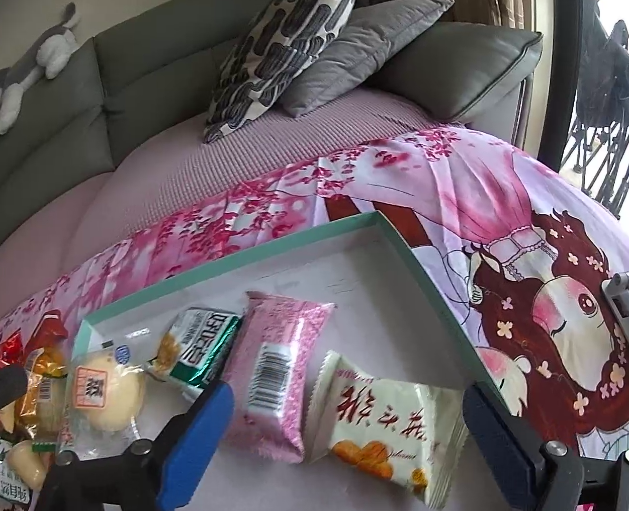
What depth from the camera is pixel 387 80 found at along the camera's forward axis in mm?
533

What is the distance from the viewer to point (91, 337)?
0.227m

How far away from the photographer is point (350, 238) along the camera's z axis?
0.246m

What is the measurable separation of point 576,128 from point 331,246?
125.7cm

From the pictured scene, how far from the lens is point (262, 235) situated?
0.292 meters

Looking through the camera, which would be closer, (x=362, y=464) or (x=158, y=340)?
(x=362, y=464)

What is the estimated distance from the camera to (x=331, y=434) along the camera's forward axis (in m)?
0.131

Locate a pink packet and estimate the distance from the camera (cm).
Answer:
(278, 368), 15.1 cm

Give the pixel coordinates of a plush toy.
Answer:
[28,67]

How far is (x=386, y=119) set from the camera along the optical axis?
1.535ft

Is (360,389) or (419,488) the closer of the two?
(419,488)

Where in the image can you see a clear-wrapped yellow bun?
[104, 391]

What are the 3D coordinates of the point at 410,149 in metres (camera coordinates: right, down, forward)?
(0.115, -0.135, 0.358)

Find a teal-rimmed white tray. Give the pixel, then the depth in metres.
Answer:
(406, 253), 0.206 metres

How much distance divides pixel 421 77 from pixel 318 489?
596mm

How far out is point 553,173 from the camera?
0.943 feet

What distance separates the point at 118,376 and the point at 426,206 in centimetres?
29.2

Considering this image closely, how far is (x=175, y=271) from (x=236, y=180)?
6.65 inches

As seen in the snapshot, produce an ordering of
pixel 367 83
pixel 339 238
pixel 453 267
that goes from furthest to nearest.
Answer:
pixel 367 83, pixel 339 238, pixel 453 267

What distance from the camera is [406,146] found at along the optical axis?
0.365 m

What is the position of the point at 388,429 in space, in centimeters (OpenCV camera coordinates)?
(3.5, 8.3, 12.8)
